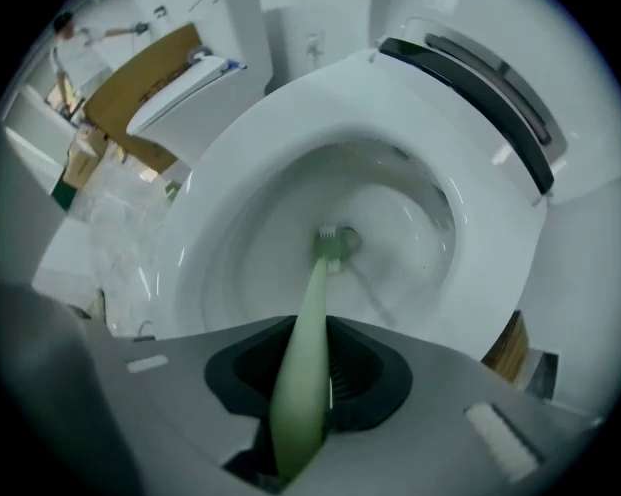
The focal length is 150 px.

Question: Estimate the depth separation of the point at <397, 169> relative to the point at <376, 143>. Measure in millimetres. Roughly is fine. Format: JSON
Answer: {"value_mm": 76}

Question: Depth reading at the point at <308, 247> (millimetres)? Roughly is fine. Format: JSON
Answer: {"value_mm": 330}

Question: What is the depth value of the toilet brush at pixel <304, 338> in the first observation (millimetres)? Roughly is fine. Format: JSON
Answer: {"value_mm": 91}

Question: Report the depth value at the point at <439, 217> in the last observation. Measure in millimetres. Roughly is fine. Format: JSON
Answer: {"value_mm": 214}

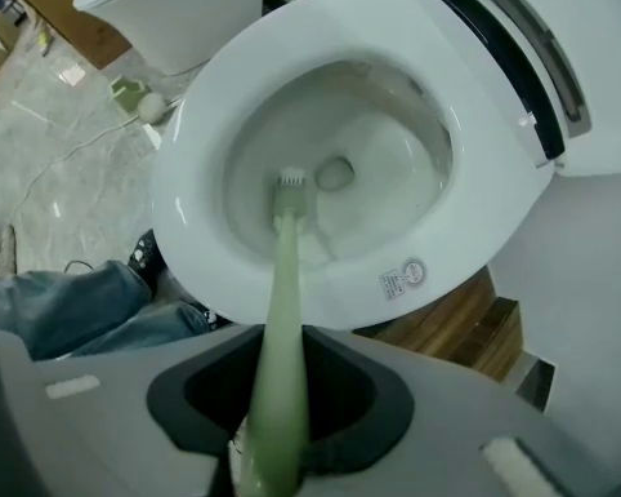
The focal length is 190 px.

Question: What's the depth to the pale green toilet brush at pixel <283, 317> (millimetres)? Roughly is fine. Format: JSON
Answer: {"value_mm": 109}

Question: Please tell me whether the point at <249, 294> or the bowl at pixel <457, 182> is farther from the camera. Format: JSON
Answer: {"value": "bowl at pixel <457, 182>"}

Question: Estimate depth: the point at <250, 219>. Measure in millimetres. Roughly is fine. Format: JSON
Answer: {"value_mm": 297}

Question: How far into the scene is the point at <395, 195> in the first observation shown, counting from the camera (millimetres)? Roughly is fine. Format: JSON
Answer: {"value_mm": 274}

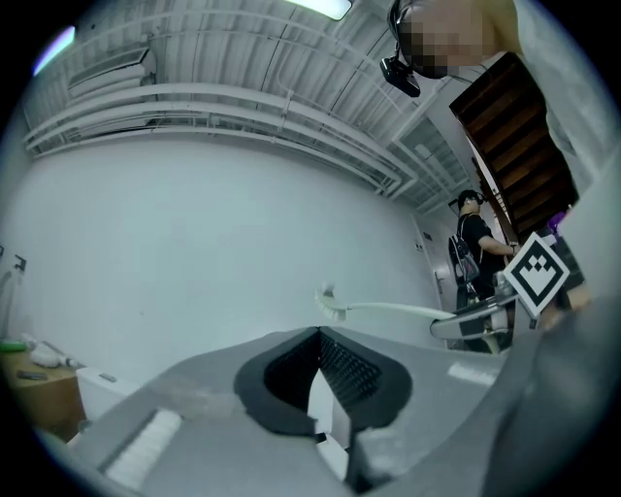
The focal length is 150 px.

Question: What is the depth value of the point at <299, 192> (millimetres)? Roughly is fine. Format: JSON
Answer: {"value_mm": 1156}

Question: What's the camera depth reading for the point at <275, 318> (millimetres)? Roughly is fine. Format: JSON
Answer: {"value_mm": 695}

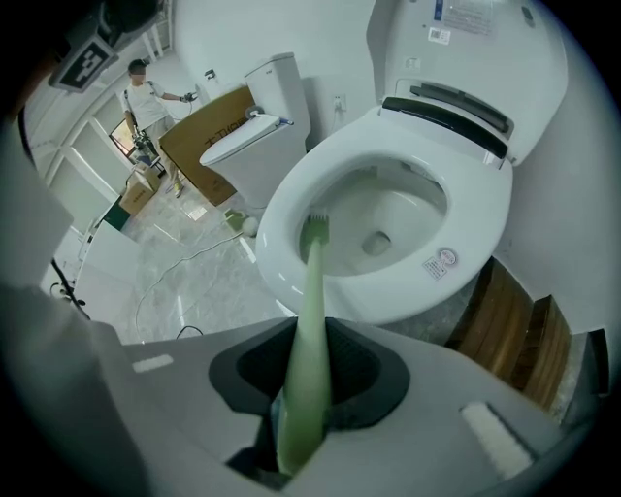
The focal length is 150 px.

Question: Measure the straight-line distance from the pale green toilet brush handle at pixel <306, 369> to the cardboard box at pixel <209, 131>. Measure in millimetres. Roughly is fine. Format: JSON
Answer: {"value_mm": 1153}

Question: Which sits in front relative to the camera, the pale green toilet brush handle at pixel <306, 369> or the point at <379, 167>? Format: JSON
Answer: {"value": "pale green toilet brush handle at pixel <306, 369>"}

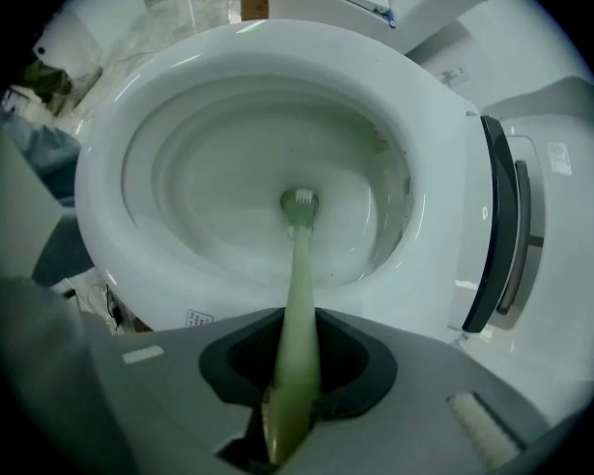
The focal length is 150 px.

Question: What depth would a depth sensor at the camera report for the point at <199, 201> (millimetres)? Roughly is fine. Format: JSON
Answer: {"value_mm": 217}

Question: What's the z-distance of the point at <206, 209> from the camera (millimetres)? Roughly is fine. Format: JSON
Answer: {"value_mm": 227}

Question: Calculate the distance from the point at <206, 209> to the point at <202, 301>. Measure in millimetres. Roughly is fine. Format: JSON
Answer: {"value_mm": 192}

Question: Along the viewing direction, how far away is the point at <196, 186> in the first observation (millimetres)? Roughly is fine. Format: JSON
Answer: {"value_mm": 114}

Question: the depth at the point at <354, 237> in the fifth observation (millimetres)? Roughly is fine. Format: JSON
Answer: {"value_mm": 287}

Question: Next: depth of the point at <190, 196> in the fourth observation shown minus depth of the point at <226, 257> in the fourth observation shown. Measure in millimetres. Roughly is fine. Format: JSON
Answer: {"value_mm": 494}

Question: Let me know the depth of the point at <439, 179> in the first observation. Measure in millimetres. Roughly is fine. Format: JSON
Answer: {"value_mm": 133}

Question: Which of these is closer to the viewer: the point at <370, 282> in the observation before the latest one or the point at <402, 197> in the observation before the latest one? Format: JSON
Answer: {"value": "point at <370, 282> in the observation before the latest one"}

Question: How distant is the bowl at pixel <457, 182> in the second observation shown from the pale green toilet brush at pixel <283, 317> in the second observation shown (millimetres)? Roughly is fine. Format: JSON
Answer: {"value_mm": 231}

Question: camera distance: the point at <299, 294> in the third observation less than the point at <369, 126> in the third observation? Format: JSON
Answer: {"value": true}

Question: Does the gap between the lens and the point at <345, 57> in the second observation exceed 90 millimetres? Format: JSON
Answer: {"value": true}

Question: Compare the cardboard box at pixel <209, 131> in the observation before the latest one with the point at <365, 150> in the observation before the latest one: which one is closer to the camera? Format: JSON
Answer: {"value": "point at <365, 150> in the observation before the latest one"}

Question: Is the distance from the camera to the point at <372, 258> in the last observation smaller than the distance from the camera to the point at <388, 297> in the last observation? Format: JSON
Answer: {"value": false}

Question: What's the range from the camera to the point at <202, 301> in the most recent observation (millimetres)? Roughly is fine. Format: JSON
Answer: {"value_mm": 86}

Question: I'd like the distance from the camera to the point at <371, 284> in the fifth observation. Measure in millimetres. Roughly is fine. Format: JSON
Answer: {"value_mm": 129}

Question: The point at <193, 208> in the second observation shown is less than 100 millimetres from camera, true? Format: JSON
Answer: {"value": false}

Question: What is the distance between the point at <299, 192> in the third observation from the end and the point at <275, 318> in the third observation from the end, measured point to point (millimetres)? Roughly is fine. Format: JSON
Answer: {"value_mm": 958}

